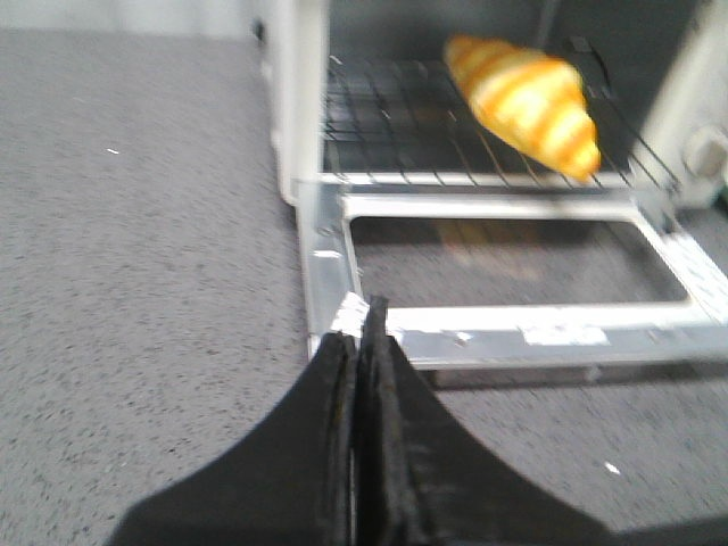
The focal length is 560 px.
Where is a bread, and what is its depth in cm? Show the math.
Position in the image: (521, 91)
Edge pixels: (503, 139), (550, 55)
Size in pixels = √((550 - 503)² + (139 - 55)²) = 96 px
Real size ≈ 6.6 cm
Depth = focal length · real size / size in pixels = 560 · 6.6 / 96 = 38.5 cm
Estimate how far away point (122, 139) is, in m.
0.497
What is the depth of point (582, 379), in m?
0.340
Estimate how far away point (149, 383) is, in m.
0.307
